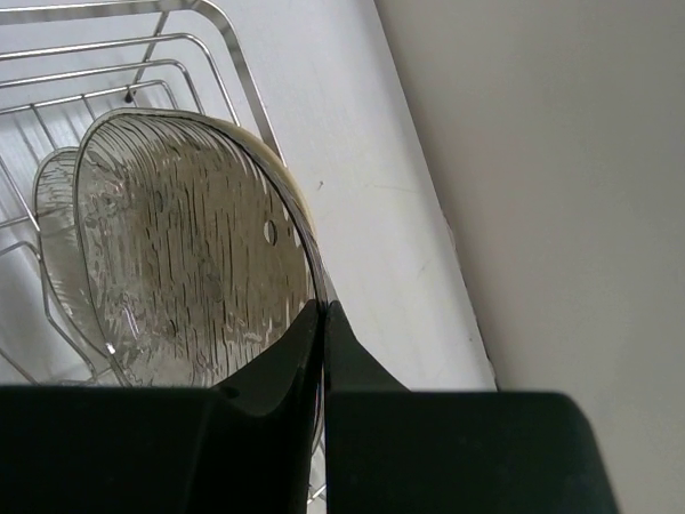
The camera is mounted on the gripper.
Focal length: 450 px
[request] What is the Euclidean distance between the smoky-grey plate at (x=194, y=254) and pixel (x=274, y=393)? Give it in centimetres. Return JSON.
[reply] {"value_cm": 11.9}
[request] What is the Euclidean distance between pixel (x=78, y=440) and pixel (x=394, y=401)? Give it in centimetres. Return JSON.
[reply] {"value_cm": 2.2}
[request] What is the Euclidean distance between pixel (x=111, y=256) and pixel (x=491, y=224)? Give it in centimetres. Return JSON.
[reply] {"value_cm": 44.8}
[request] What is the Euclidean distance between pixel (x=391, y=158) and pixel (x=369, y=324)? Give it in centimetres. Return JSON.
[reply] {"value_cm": 19.2}
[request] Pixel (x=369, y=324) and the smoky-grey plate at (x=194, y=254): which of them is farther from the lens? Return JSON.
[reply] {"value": "pixel (x=369, y=324)"}
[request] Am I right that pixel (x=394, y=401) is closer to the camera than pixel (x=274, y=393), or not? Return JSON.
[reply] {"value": true}
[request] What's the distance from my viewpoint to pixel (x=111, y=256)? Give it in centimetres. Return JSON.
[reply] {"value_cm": 20.2}
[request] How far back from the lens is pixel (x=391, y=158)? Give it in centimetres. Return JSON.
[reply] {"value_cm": 51.5}
